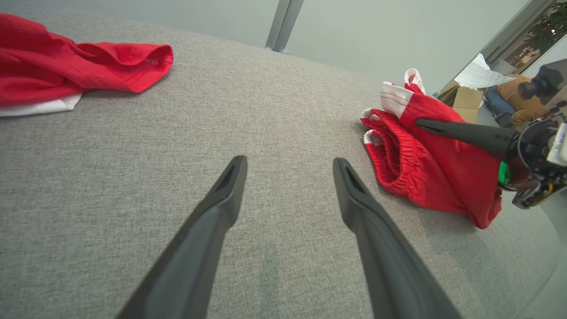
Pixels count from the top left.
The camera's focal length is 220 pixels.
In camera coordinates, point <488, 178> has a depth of 20.3 centimeters.
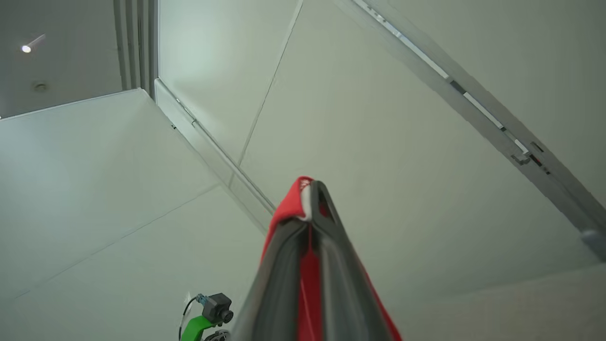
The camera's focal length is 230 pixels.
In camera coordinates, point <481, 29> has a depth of 44.9 centimeters.
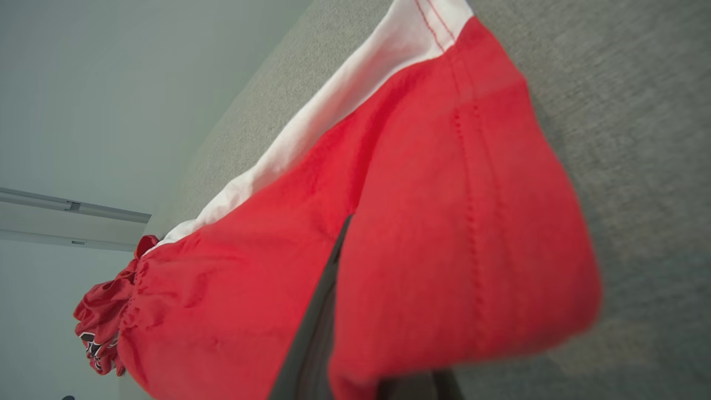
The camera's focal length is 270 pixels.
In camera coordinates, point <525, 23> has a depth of 9.9 centimeters.
